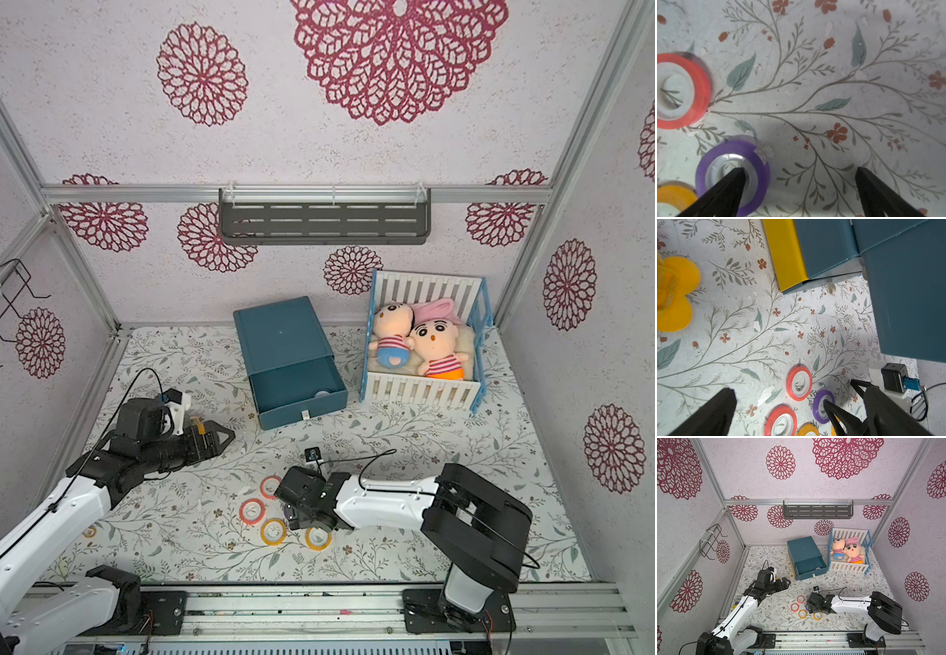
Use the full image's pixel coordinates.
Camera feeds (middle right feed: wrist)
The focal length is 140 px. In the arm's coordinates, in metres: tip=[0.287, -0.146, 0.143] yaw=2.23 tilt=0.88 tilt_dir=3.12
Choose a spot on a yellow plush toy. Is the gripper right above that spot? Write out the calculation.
Yellow plush toy: at (667, 292)
Spot straight below the gripper: (744, 365)
Gap right in the image: about -0.088 m
Gap up in the image: about 0.081 m
Image right, in the arm's axes = (cos(yaw), sin(yaw)) = (cos(2.23), sin(2.23)) = (-0.612, 0.790)
Image up, in the arm's axes = (-sin(yaw), cos(yaw)) = (-0.790, -0.612)
Move = gap right * image right + gap up * image up = -0.088 * (-0.612, 0.790) + 0.081 * (-0.790, -0.612) = (-0.010, -0.119) m
Target = tip + move = (0.287, -0.146) + (-0.010, -0.119) = (0.277, -0.265) m
Length of the move = sqrt((-0.010)^2 + (-0.119)^2) = 0.119 m
Lined up (within 0.02 m)? 0.119 >= 0.02, so no
